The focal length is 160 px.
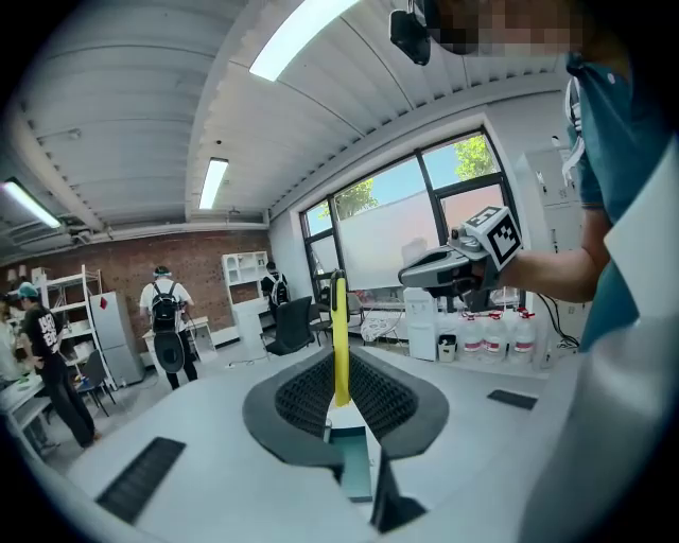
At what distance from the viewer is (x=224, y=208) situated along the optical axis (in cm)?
309.2

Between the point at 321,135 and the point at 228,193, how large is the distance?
2.121 meters

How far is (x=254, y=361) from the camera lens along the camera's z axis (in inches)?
91.37

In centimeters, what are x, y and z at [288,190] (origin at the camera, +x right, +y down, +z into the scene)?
(-113.6, -169.3, 318.2)

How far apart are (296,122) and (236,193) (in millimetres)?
1974

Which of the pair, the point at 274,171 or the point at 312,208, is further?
the point at 312,208

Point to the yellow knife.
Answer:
(341, 338)

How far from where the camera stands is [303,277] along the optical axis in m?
3.681

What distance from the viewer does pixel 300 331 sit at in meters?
1.856

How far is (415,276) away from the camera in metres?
0.241

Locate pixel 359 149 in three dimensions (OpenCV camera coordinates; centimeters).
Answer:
(27.7, -179.1, 206.9)

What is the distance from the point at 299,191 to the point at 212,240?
2358 mm

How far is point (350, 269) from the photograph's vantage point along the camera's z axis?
3.156m

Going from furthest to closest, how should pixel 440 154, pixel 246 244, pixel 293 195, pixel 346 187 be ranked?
pixel 246 244
pixel 293 195
pixel 346 187
pixel 440 154

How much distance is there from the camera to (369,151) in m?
2.016

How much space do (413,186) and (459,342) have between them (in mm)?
2207

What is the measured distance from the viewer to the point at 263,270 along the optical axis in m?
3.884

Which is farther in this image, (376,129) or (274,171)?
(274,171)
